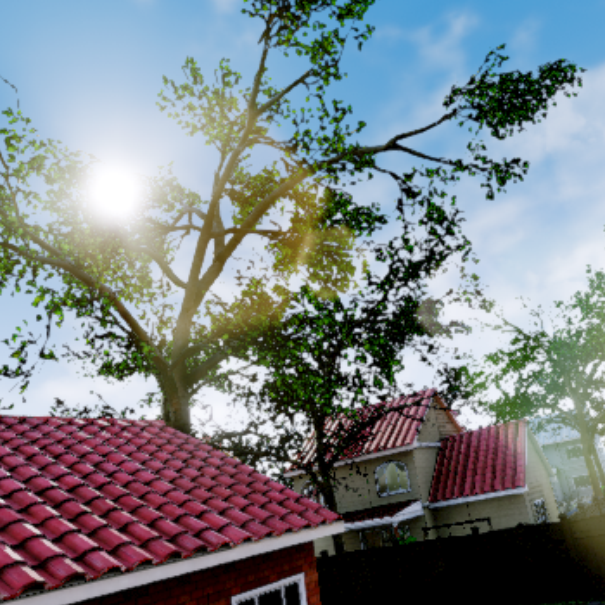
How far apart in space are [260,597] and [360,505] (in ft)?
68.7

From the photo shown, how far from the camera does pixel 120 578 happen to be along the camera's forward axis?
26.1ft

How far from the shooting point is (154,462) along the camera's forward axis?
12.3 meters

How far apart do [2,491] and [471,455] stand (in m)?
25.1

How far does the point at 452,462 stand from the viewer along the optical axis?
29961 mm

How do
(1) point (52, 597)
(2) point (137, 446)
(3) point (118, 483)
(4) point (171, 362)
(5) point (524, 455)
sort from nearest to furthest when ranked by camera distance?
(1) point (52, 597)
(3) point (118, 483)
(2) point (137, 446)
(4) point (171, 362)
(5) point (524, 455)

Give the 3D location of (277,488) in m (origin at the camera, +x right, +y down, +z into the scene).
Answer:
(-0.43, 4.16, 12.82)

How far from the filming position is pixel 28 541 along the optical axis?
8034 millimetres

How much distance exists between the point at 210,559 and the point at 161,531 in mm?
892

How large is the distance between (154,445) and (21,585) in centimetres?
677

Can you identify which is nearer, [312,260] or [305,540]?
[305,540]

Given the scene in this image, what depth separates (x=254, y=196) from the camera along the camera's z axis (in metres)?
29.1

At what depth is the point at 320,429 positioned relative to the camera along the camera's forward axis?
24.1 meters

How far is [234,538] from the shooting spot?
383 inches

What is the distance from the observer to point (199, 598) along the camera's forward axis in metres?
9.55

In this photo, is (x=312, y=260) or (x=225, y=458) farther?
(x=312, y=260)

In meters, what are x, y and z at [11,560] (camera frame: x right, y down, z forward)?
(-3.37, 3.08, 7.40)

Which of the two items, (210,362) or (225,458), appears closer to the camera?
(225,458)

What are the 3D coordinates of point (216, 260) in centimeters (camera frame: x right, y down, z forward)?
(-350, -189, 2519)

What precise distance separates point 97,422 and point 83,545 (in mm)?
6578

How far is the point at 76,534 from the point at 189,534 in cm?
169

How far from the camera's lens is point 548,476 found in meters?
30.8

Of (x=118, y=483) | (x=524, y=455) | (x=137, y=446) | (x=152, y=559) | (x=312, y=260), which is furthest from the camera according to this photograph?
(x=524, y=455)
